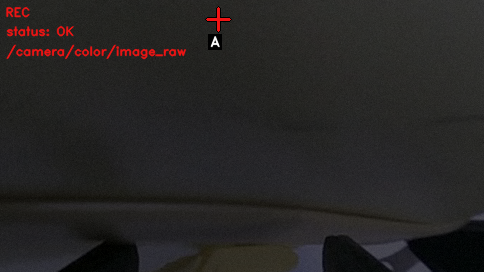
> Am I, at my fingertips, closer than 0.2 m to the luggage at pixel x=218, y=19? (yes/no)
yes
